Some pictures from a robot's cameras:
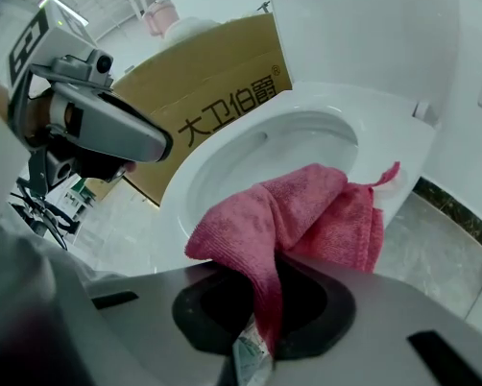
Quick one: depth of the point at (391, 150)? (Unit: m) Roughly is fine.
0.11 m.
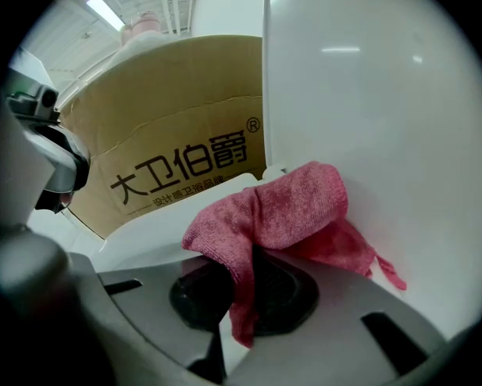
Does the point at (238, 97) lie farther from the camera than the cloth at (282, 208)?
Yes.
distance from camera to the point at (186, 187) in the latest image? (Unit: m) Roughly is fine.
0.28 m.
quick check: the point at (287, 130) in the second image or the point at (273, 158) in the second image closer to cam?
The point at (287, 130) in the second image.
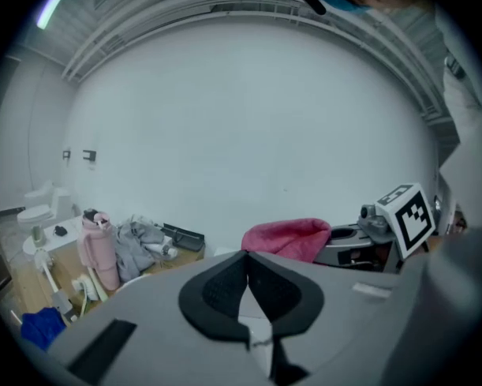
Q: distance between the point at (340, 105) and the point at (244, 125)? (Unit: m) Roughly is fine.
0.69 m.
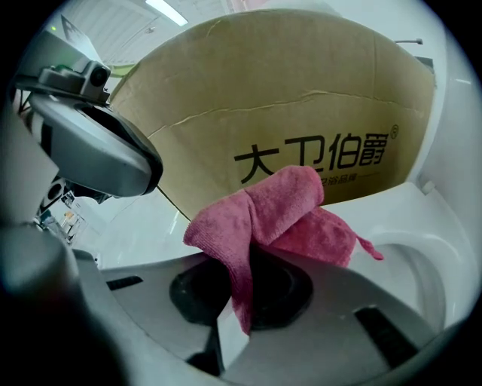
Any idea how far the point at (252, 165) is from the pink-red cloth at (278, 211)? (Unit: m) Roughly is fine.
0.12 m.
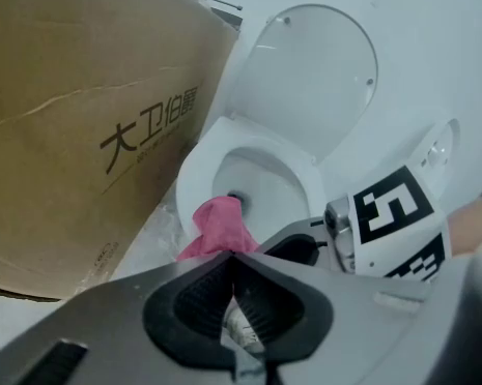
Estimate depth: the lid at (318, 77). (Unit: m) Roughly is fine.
0.33 m.
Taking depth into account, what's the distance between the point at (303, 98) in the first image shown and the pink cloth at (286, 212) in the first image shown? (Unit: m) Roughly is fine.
0.28 m.
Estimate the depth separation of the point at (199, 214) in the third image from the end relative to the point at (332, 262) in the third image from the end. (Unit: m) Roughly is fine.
0.56 m.
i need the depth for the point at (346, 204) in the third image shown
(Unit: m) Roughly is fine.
0.61 m.
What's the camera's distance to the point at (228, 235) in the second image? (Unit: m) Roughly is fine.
0.09 m.
